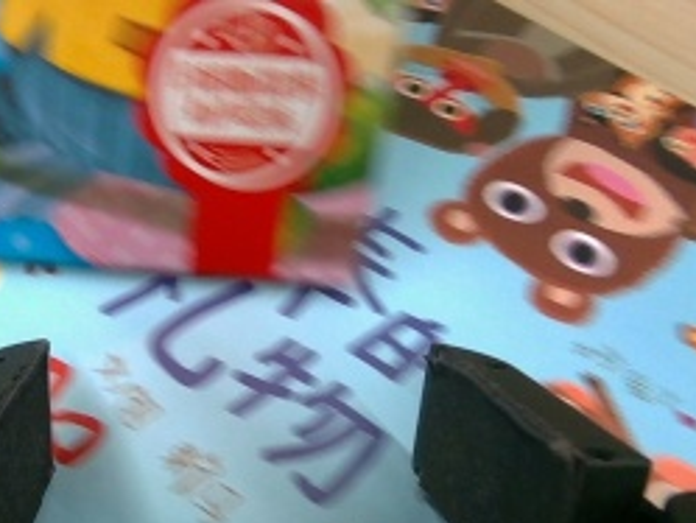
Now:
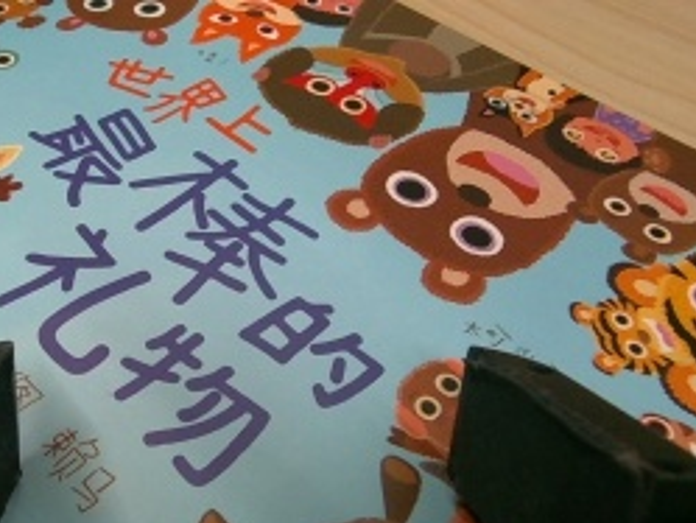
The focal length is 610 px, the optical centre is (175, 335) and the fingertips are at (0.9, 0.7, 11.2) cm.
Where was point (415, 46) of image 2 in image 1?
[510, 46]
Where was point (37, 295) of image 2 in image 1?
[143, 303]
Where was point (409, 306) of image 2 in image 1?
[518, 325]
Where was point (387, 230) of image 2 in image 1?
[491, 244]
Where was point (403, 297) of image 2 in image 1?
[512, 316]
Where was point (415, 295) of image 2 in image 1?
[523, 313]
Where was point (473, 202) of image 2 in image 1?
[578, 217]
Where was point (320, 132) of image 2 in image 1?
[415, 138]
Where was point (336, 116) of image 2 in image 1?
[431, 120]
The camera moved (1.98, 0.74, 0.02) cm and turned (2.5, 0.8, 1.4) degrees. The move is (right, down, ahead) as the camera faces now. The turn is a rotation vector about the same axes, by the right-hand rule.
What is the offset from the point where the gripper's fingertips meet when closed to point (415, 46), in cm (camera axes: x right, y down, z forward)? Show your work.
In image 1: (510, 46)
Lens distortion: small
Without the rotation = (510, 46) rotated by (-2.5, -0.8, -1.4) degrees = (486, 72)
Parallax in x = 486 - 415 = 71 px
Pixels from centre = 486 - 175 = 311 px
Depth = (focal length × move right - pixels from centre × move ahead) / parallax = (610 × 1.98 - 311 × 0.02) / 71 = (1207.8 - 6.22) / 71 = 1201.58 / 71 = 16.9 cm
Right of the camera = (x - centre x) × depth / focal length = (415 - 175) × 16.9 / 610 = 6.6 cm
Down from the camera = (y - centre y) × depth / focal length = (46 - 335) × 16.9 / 610 = -8.0 cm
Offset = (right, down, depth) - fingertips = (6.6, -8.0, 16.9) - (0.9, 0.7, 11.2) = (5.7, -8.7, 5.7) cm
Is that point where the fingertips would close? no
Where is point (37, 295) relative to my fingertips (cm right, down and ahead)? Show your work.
In image 1: (143, 303)
Lens distortion: small
Without the rotation = (143, 303) rotated by (-2.5, -0.8, -1.4) degrees = (134, 331)
Parallax in x = 134 - 37 = 97 px
Pixels from centre = 134 - 175 = -41 px
Depth = (focal length × move right - pixels from centre × move ahead) / parallax = (610 × 1.98 - (-41) × 0.02) / 97 = (1207.8 - (-0.82)) / 97 = 1208.62 / 97 = 12.5 cm
Right of the camera = (x - centre x) × depth / focal length = (37 - 175) × 12.5 / 610 = -2.8 cm
Down from the camera = (y - centre y) × depth / focal length = (295 - 335) × 12.5 / 610 = -0.8 cm
Offset = (right, down, depth) - fingertips = (-2.8, -0.8, 12.5) - (0.9, 0.7, 11.2) = (-3.7, -1.5, 1.3) cm
Is that point where the fingertips would close? no
